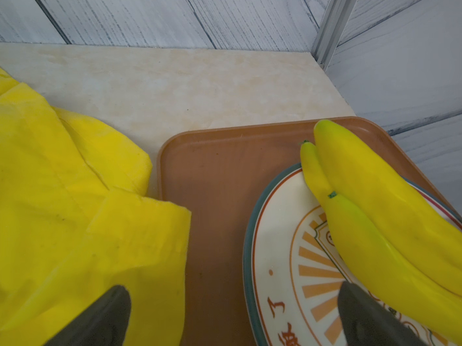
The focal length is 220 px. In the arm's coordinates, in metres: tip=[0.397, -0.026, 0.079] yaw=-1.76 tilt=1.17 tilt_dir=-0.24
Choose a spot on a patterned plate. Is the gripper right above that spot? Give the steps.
Patterned plate: pixel (282, 242)
Where the gripper would land: (232, 310)
Gap right in the image ≈ 0.036 m
Gap up in the image ≈ 0.040 m
Image right, in the arm's axes = (cos(yaw), sin(yaw)) = (cos(-1.76), sin(-1.76)) = (-0.188, -0.982)
Image up, in the arm's axes = (-sin(yaw), cos(yaw)) = (0.982, -0.188)
Move = gap right × image right + gap up × image up = 0.036 × (-0.188, -0.982) + 0.040 × (0.982, -0.188) = (0.033, -0.043) m
New position = tip + move = (0.397, -0.026) + (0.033, -0.043) = (0.430, -0.069) m
Distance to move = √(0.033² + (-0.043)²) = 0.054 m
Lined up (within 0.02 m)? 0.054 ≥ 0.02, so no
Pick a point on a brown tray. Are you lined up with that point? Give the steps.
Brown tray: pixel (214, 175)
Where the gripper would land: (232, 310)
Gap right in the image ≈ -0.018 m
Gap up in the image ≈ 0.100 m
Image right, in the arm's axes = (cos(yaw), sin(yaw)) = (cos(-1.76), sin(-1.76)) = (-0.188, -0.982)
Image up, in the arm's axes = (-sin(yaw), cos(yaw)) = (0.982, -0.188)
Move = gap right × image right + gap up × image up = -0.018 × (-0.188, -0.982) + 0.100 × (0.982, -0.188) = (0.102, -0.001) m
New position = tip + move = (0.397, -0.026) + (0.102, -0.001) = (0.499, -0.027) m
Distance to move = √(0.102² + (-0.001)²) = 0.102 m
Lined up (within 0.02 m)? 0.102 ≥ 0.02, so no
